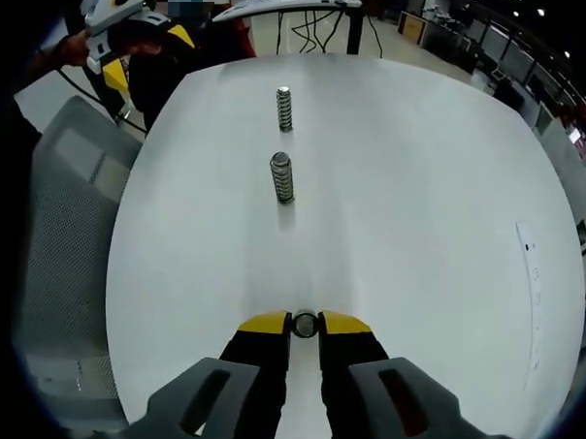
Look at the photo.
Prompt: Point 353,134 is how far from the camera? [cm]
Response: 22.7 cm

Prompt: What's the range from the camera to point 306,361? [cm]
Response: 13.3 cm

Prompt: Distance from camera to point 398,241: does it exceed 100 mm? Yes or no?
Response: yes

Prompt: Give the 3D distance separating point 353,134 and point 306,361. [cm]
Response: 24.4 cm

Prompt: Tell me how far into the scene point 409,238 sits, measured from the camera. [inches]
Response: 6.7 in

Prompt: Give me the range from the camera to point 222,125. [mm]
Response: 246 mm

